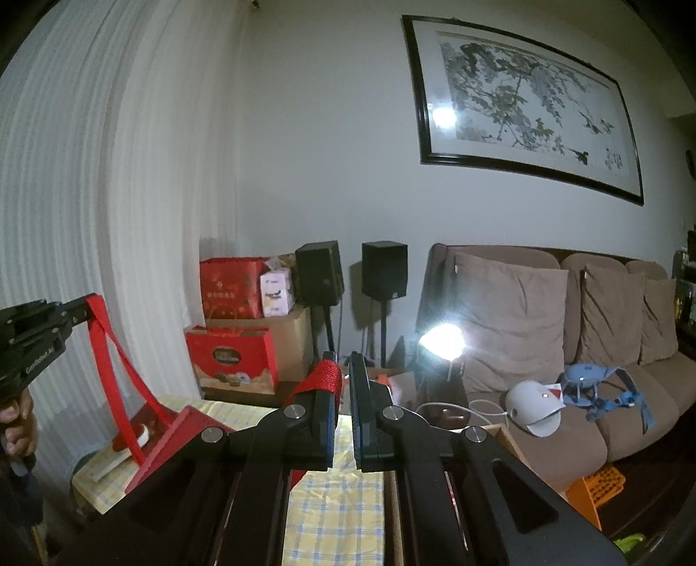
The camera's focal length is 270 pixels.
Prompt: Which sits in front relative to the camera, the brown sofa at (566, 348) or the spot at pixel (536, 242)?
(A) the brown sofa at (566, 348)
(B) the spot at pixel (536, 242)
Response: A

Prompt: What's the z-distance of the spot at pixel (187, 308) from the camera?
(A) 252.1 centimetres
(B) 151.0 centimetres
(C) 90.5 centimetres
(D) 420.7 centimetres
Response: C

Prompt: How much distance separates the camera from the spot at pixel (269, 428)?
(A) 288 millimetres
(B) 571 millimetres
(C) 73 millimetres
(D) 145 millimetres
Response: C

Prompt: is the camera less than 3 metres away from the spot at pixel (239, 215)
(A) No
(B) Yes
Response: B

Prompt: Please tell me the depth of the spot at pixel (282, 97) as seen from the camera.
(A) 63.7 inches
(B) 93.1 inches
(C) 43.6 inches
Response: C

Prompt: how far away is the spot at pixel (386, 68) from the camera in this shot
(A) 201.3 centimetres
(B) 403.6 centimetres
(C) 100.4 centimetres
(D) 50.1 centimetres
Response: C

